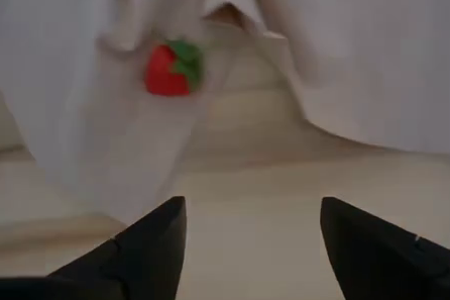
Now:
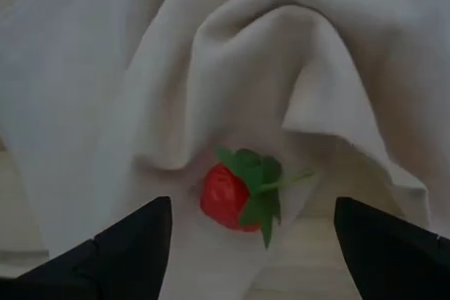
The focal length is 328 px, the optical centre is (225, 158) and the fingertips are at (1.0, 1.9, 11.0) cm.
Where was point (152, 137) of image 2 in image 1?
[111, 24]
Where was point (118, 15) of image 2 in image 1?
out of view
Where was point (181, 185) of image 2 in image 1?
[132, 67]
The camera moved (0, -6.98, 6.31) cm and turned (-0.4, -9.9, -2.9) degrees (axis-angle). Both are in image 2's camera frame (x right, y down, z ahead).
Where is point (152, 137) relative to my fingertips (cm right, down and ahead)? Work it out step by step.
In image 1: (111, 24)
Lens distortion: small
Without the rotation = (111, 24) rotated by (0.4, 9.9, 2.9) degrees = (178, 23)
Parallax in y = 23 - 137 = -114 px
Pixels from centre = 23 - 158 = -135 px
Depth = (focal length * move down - pixels from centre * move ahead) / parallax = (328 * (-6.98) - (-135) * 6.31) / (-114) = (-2289.44 - (-851.85)) / (-114) = -1437.59 / (-114) = 12.6 cm
Right of the camera = (x - centre x) * depth / focal length = (152 - 225) * 12.6 / 328 = -2.8 cm
Down from the camera = (y - centre y) * depth / focal length = (137 - 158) * 12.6 / 328 = -0.8 cm
From the fingertips = (right, down, depth) - fingertips = (-2.8, -0.8, 12.6) - (1.0, 1.9, 11.0) = (-3.8, -2.7, 1.6) cm
Between the fingers? no
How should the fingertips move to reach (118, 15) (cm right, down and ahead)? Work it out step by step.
In image 1: out of view, so can't triangulate
Depth ≈ 14.0 cm
Right of the camera = (x - centre x) * depth / focal length = (118 - 225) * 14.0 / 328 = -4.6 cm
Down from the camera = (y - centre y) * depth / focal length = (15 - 158) * 14.0 / 328 = -6.1 cm
From the fingertips = (right, down, depth) - fingertips = (-4.6, -6.1, 14.0) - (1.0, 1.9, 11.0) = (-5.6, -8.0, 3.0) cm
Between the fingers? no
